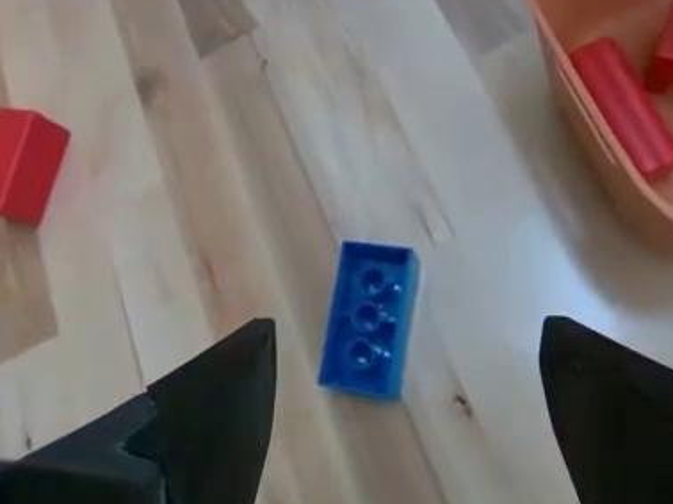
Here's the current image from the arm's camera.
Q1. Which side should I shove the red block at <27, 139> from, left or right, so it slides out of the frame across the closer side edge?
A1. Right.

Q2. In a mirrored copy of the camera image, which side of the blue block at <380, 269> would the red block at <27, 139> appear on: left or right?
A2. Right.

